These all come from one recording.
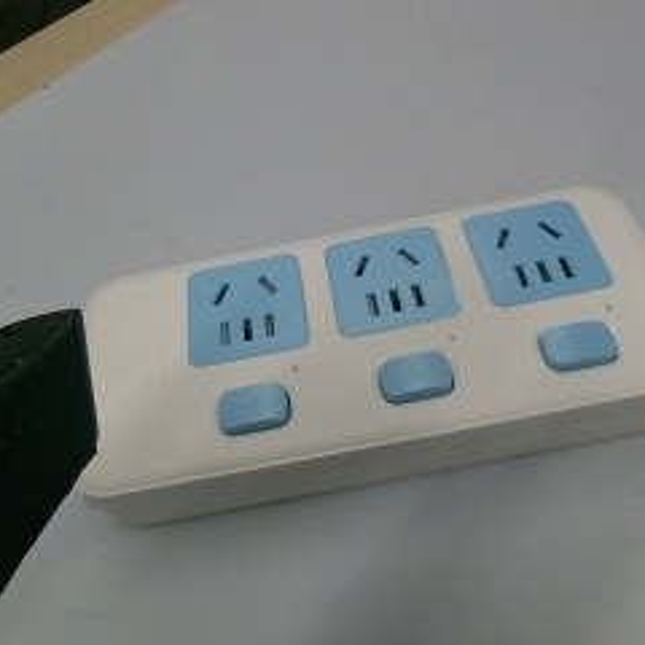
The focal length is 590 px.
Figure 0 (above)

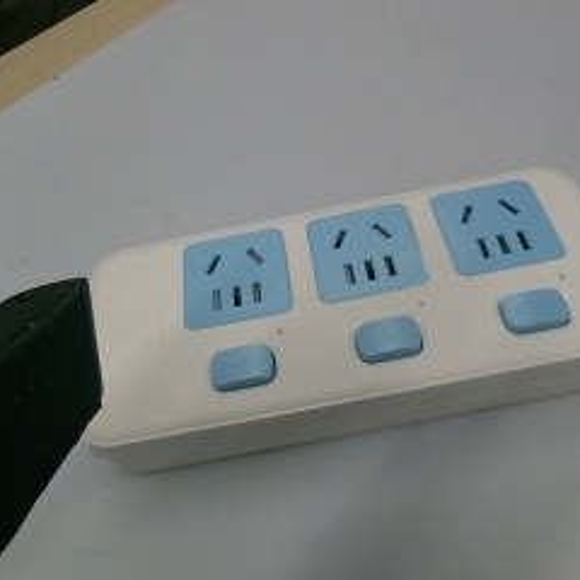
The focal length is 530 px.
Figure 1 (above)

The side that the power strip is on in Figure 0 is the right.
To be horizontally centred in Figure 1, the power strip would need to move left.
